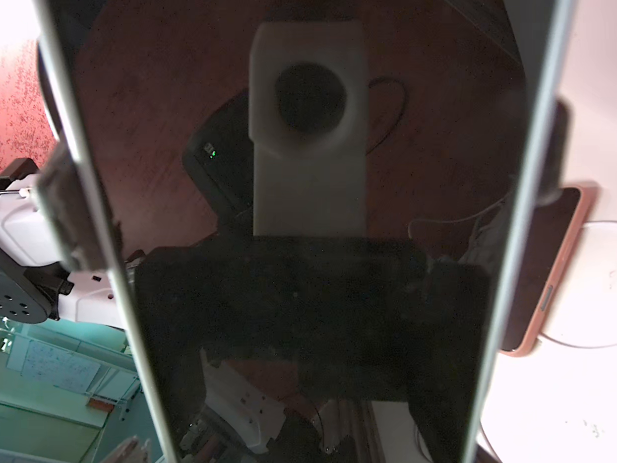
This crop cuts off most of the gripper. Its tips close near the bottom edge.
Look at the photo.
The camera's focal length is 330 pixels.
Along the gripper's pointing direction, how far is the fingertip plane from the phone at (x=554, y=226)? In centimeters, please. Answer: 21.1cm.
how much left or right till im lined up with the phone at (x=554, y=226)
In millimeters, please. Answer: Just about 224mm to the right.
